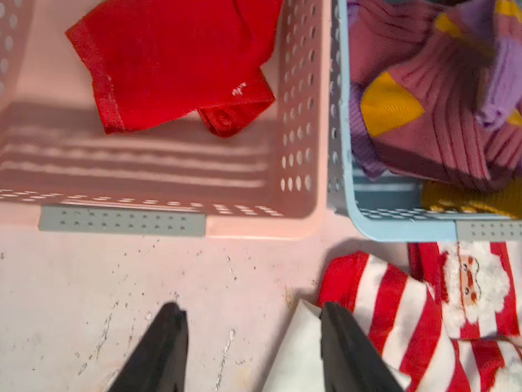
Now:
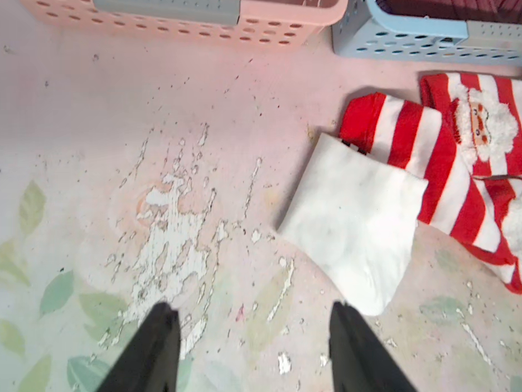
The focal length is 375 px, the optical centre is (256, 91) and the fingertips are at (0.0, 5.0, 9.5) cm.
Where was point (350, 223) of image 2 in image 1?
out of view
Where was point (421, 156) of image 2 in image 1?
[405, 327]
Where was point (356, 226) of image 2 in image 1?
out of view
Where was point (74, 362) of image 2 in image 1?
out of view
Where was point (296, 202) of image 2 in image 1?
[270, 389]
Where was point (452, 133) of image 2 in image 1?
[439, 296]
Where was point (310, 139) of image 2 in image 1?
[287, 304]
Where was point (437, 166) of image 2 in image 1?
[420, 345]
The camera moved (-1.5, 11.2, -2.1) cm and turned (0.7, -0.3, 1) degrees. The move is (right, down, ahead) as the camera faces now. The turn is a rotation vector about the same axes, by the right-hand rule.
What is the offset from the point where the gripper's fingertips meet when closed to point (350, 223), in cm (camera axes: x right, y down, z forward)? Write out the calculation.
In image 1: out of view, so can't triangulate
Depth ≈ 25.4 cm
Right of the camera ≈ 6.4 cm
Down from the camera ≈ 8.4 cm
From the fingertips = (right, down, depth) − fingertips = (6.4, 8.4, 25.4) − (0.0, 5.0, 9.5) = (6.4, 3.4, 15.9) cm
If I closed now, would that point be between the fingertips? no
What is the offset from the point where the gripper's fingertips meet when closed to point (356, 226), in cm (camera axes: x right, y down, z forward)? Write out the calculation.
In image 1: out of view, so can't triangulate
Depth ≈ 25.4 cm
Right of the camera ≈ 6.8 cm
Down from the camera ≈ 8.5 cm
From the fingertips = (right, down, depth) − fingertips = (6.8, 8.5, 25.4) − (0.0, 5.0, 9.5) = (6.8, 3.5, 15.9) cm
If I closed now, would that point be between the fingertips? no
